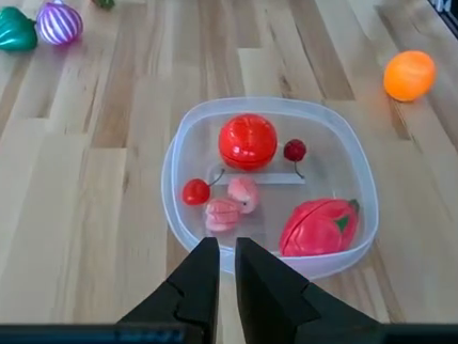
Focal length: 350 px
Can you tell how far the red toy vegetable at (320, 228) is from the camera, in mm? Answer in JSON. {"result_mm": 266}
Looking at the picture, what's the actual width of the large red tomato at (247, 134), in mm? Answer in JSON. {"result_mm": 52}
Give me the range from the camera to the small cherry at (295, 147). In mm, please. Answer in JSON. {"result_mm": 338}
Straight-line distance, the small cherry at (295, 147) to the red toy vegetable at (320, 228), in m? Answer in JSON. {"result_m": 0.102}
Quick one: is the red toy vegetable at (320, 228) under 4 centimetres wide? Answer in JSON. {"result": false}
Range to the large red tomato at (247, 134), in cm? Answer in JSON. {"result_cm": 30.6}
